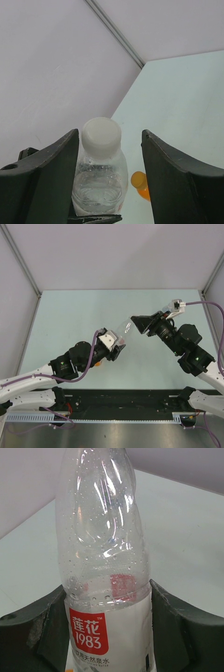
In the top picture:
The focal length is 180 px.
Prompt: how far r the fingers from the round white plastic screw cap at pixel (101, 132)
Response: 9 mm away.

